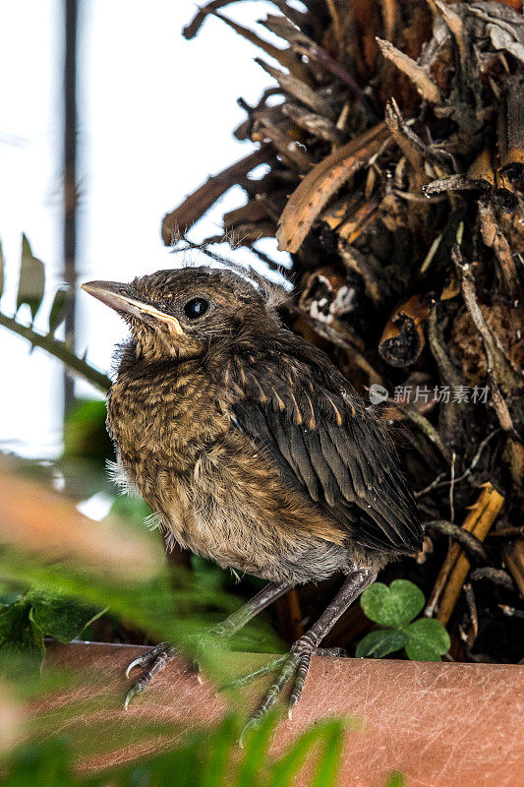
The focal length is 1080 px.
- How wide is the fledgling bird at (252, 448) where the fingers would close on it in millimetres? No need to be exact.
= 53
